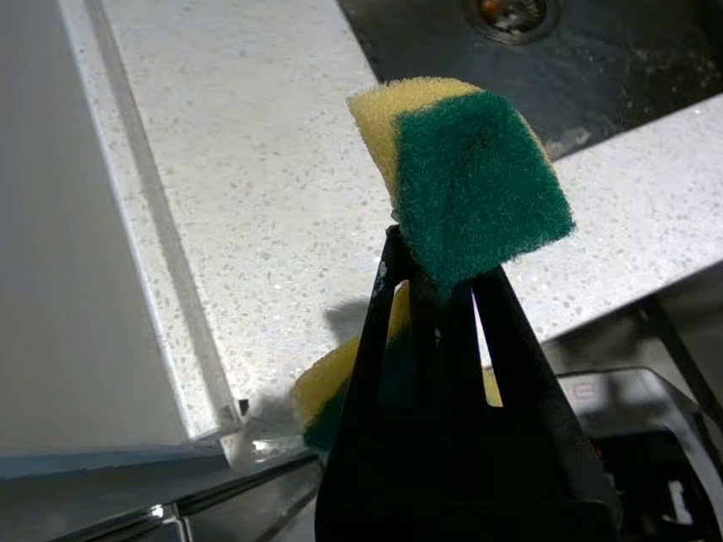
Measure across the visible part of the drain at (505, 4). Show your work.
True size: about 11.2 cm
Opposite edges: (464, 4), (557, 4)
Size in pixels = 557 - 464 = 93 px
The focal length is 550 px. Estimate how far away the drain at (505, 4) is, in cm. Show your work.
Depth = focal length * true size / size in pixels = 550 * 11.2 / 93 = 66.2 cm
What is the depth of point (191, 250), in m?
0.333
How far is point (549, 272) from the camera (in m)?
0.327
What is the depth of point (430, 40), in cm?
64.3
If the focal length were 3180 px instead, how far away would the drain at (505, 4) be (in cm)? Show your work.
Depth = focal length * true size / size in pixels = 3180 * 11.2 / 93 = 383.0 cm
